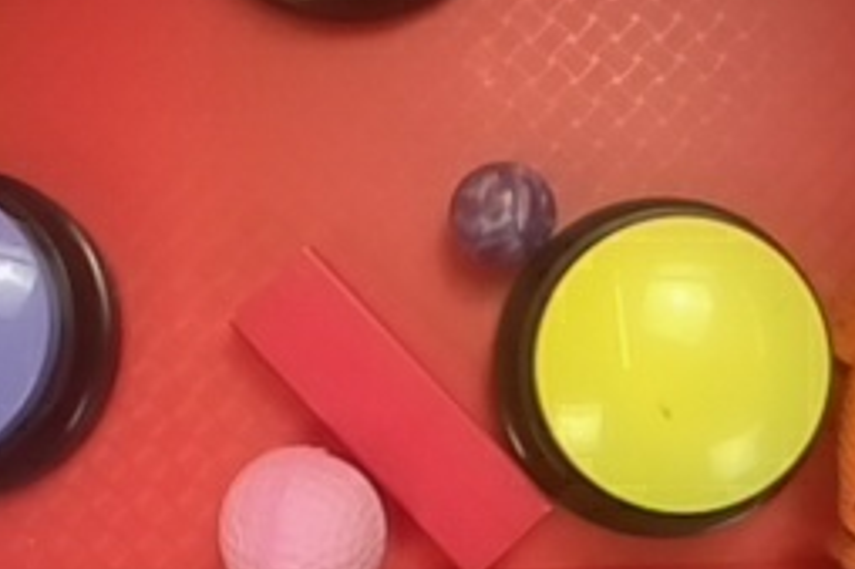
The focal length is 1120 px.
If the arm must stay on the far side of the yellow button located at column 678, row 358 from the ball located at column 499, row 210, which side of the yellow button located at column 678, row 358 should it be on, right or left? Right.
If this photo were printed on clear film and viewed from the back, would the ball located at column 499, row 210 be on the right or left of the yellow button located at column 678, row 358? Right.
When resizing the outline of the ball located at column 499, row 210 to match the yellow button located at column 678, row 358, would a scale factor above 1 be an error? No.
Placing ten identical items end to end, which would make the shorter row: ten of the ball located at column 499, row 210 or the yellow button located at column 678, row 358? The ball.
